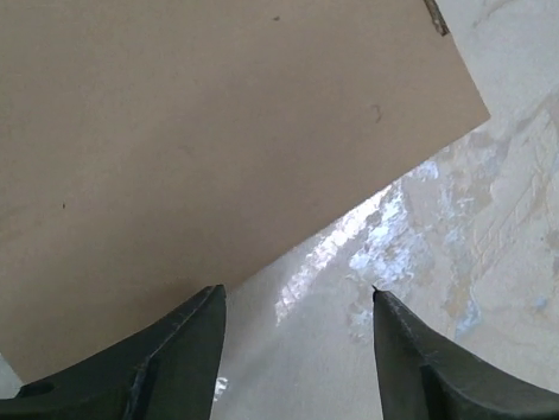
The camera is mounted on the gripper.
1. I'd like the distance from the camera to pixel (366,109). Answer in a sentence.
Pixel (366,109) has a depth from the camera of 18.7 centimeters.
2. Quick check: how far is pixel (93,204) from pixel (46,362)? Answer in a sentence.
As the crow flies, pixel (93,204) to pixel (46,362) is 5.0 centimeters.
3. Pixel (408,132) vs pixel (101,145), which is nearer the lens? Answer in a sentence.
Between pixel (408,132) and pixel (101,145), the one that comes first in depth is pixel (101,145).
